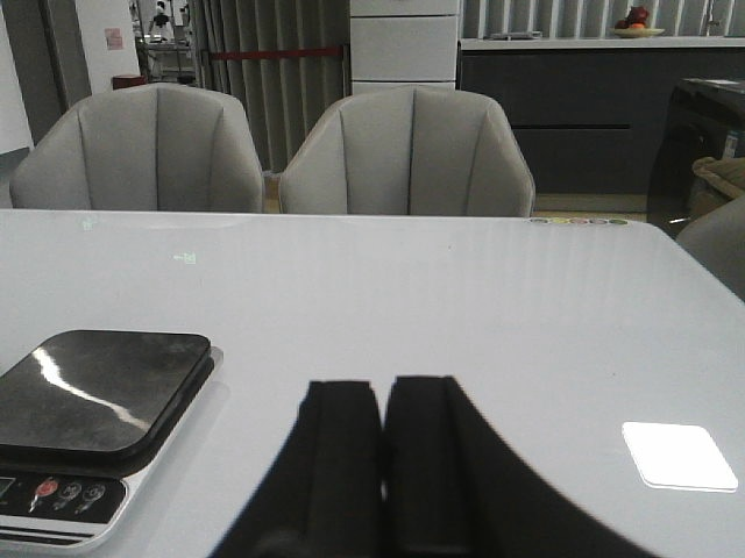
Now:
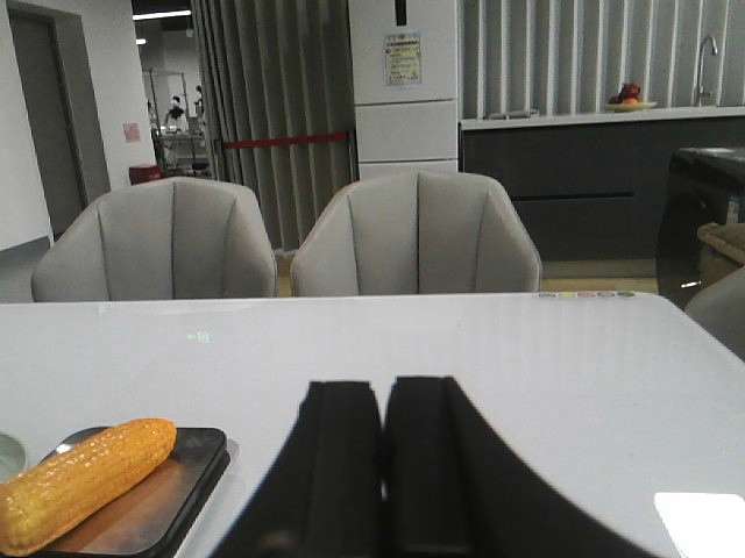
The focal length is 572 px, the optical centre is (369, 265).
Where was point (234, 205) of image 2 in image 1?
[221, 115]
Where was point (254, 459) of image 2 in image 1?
[238, 368]
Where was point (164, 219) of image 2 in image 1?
[147, 127]
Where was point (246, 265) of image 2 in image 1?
[232, 180]
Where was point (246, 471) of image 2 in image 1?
[231, 378]
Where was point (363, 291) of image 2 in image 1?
[353, 210]
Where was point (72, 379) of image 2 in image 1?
[53, 285]
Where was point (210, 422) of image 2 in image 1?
[194, 330]
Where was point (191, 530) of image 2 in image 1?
[173, 431]
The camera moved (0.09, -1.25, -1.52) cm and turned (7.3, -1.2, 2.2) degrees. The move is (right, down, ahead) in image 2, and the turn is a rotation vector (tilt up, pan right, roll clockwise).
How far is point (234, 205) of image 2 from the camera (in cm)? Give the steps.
Match in image 1: (221, 115)
Lens distortion: small
Corrected for the turn = (221, 115) rotated by (-7.3, 1.2, -2.2) degrees = (233, 197)
Disparity in y = 197 − 205 = -8 px, too small to triangulate
Estimated depth ≈ 119.6 cm
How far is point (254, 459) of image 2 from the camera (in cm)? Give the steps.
Match in image 1: (238, 368)
Lens distortion: small
Corrected for the turn = (238, 368) rotated by (-7.3, 1.2, -2.2) degrees = (252, 450)
Disparity in y = 450 − 459 = -9 px, too small to triangulate
Estimated depth ≈ 49.2 cm
